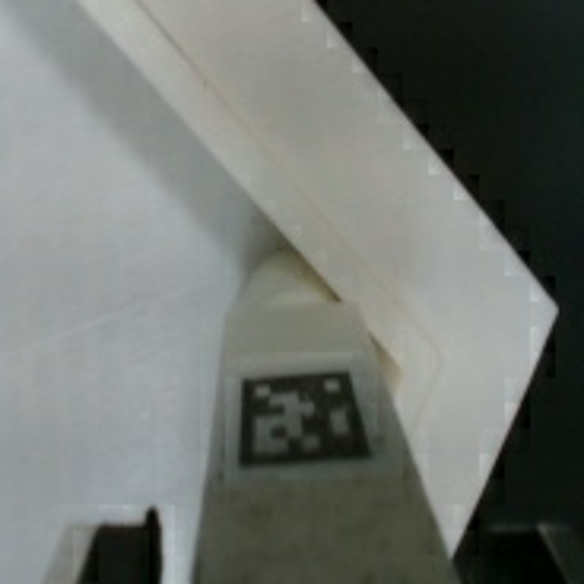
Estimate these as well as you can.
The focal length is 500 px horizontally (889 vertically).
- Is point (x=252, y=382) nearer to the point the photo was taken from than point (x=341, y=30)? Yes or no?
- Yes
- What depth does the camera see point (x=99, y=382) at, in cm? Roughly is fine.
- 14 cm
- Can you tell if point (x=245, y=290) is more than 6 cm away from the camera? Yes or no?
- Yes
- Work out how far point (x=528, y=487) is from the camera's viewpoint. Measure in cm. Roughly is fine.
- 16 cm
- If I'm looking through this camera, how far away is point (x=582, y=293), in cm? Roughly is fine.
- 15 cm
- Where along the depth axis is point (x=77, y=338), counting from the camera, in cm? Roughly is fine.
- 14 cm
